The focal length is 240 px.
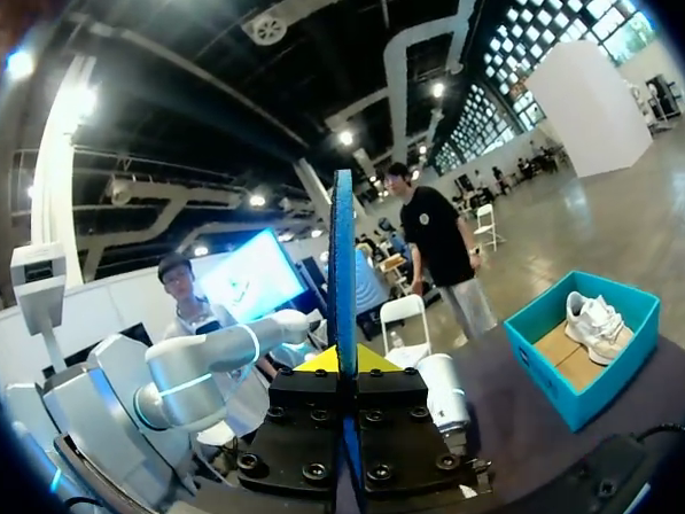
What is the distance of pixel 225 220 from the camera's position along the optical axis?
605.9cm

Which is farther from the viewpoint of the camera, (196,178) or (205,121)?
(196,178)

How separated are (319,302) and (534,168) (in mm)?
7017

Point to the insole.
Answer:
(342, 273)

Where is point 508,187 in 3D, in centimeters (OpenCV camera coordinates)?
(506.5, -213.3, 589.1)

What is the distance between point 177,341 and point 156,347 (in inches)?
1.87

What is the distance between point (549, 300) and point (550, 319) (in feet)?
0.22

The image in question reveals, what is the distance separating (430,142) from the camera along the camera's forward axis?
23.477ft

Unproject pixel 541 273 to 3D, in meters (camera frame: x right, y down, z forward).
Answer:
(2.245, 0.190, 2.054)

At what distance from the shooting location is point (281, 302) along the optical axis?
2.08m

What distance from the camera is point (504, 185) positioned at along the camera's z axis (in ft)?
19.62

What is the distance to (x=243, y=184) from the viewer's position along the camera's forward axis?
5966 millimetres

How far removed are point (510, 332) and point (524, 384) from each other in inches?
6.24

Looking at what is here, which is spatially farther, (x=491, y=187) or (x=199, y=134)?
(x=491, y=187)

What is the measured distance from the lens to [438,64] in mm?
4806

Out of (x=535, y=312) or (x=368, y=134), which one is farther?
(x=368, y=134)

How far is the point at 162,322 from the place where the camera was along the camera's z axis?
7.565 ft

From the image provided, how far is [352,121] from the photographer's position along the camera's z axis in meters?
6.17
